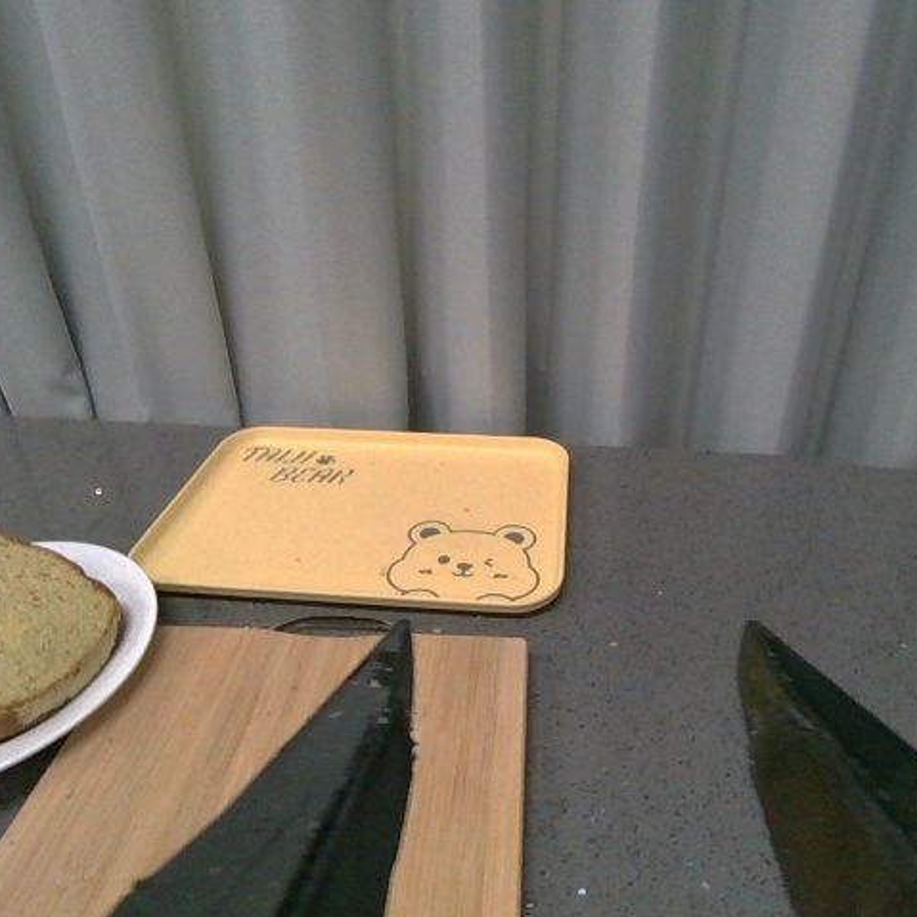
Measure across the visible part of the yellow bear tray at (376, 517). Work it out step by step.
True size ≈ 31.7 cm
Opposite edges: (165, 509), (565, 527)
Apparent size = sqrt((565 - 165)^2 + (527 - 509)^2) = 400 px
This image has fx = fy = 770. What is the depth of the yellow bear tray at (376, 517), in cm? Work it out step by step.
Distance from the camera = focal length * true size / apparent size = 770 * 31.7 / 400 = 61.0 cm
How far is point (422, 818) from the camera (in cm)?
35.8
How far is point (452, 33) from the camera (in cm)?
54.7
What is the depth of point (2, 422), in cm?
75.7
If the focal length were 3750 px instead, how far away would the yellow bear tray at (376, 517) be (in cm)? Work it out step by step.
Distance from the camera = focal length * true size / apparent size = 3750 * 31.7 / 400 = 297.2 cm
